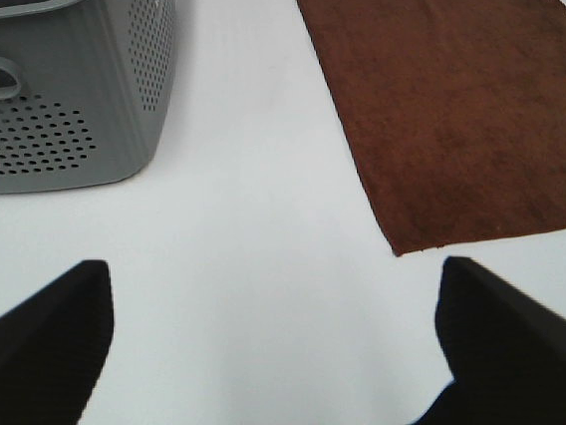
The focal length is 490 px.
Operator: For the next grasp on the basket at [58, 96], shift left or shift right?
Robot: left
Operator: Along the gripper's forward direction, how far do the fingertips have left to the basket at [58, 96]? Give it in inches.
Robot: 10.1 in
